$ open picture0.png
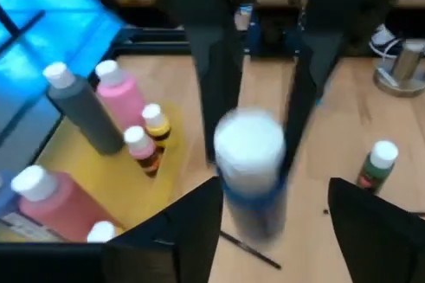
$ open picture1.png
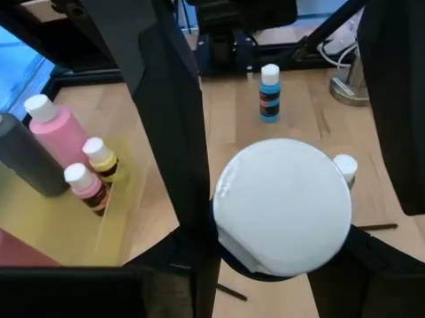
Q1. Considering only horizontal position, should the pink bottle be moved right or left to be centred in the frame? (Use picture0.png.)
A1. Right

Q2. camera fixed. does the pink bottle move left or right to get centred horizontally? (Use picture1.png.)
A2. Right

